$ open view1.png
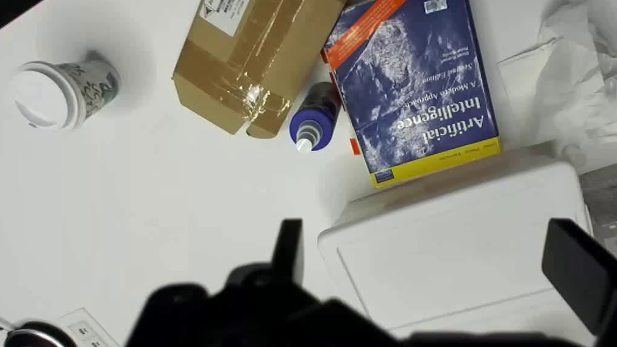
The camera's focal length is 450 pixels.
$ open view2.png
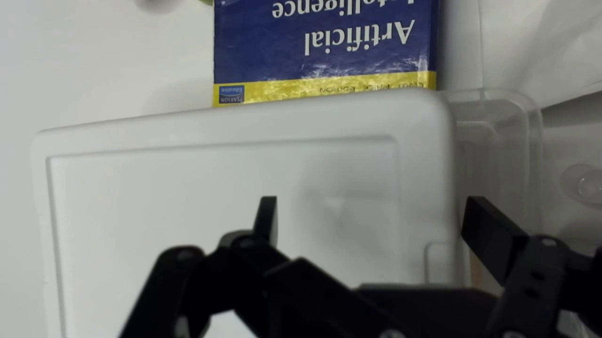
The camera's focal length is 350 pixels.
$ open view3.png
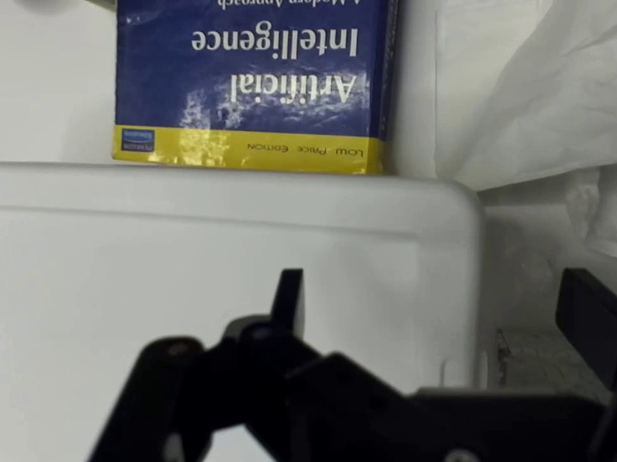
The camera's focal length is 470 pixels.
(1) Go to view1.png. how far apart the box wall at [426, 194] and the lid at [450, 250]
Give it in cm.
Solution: 8 cm.
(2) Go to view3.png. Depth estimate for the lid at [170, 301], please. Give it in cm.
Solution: 22 cm.
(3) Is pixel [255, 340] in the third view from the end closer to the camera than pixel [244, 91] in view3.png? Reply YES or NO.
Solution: YES.
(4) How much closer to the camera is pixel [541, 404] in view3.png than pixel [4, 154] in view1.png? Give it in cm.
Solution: 68 cm.
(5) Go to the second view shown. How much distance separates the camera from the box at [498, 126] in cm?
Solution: 24 cm.
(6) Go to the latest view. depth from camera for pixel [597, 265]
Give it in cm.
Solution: 27 cm.
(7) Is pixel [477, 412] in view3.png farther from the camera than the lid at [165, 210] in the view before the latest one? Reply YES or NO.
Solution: NO.
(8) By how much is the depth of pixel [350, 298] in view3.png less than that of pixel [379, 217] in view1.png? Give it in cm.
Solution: 37 cm.
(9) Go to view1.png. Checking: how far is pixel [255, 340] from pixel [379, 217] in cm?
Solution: 46 cm.
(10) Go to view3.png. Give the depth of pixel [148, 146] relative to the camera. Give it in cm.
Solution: 31 cm.
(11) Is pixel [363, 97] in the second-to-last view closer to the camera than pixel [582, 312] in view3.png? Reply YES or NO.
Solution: NO.
